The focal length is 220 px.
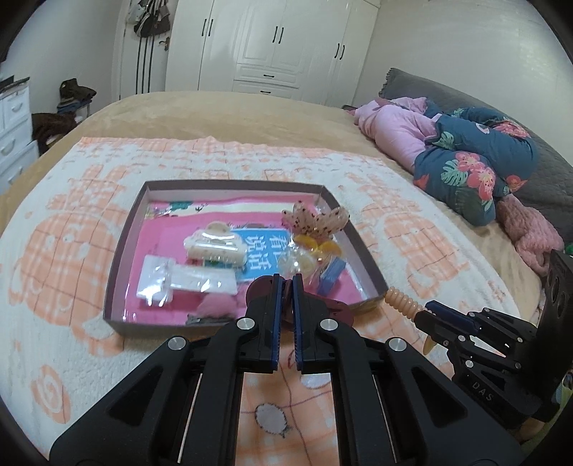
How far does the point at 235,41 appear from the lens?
172.9 cm

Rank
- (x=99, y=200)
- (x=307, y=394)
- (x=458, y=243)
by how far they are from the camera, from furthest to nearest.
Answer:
(x=458, y=243) → (x=99, y=200) → (x=307, y=394)

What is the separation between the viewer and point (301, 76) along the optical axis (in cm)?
219.7

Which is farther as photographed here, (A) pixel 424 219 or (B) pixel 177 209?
(A) pixel 424 219

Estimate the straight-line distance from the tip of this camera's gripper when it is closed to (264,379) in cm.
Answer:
10.8

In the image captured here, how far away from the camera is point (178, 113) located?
2.363 ft

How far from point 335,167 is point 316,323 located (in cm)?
53.6

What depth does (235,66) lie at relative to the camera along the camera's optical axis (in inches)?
76.47

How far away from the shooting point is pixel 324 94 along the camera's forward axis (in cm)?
242.4

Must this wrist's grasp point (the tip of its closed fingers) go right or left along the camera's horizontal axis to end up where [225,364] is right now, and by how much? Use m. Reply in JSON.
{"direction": "left", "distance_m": 0.017}

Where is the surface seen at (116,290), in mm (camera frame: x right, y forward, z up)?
(-172, 170, -63)

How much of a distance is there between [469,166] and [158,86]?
3.259 meters

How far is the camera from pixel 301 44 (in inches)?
75.11

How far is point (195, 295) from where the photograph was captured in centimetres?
21.6

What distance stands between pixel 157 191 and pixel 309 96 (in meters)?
2.688

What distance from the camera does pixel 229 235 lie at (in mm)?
254

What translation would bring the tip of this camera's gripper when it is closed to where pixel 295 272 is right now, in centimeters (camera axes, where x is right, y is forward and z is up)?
(1.0, 9.7, -1.1)

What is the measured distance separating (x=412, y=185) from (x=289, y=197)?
50.9 cm

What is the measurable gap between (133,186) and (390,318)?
0.453m

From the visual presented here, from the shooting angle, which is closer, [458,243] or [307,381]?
[307,381]

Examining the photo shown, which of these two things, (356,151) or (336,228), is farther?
(356,151)

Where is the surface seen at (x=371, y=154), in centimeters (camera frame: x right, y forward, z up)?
(32.9, 77.7, 28.4)

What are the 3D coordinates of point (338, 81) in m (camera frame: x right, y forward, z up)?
(0.675, 2.325, 1.881)

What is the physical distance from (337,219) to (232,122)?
0.630 meters

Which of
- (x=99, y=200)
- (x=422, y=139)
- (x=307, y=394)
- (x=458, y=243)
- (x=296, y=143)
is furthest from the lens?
(x=422, y=139)

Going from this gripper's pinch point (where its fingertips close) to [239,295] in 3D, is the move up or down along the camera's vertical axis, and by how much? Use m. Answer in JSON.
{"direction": "down", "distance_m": 0.038}

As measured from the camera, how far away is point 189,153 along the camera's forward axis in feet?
1.467
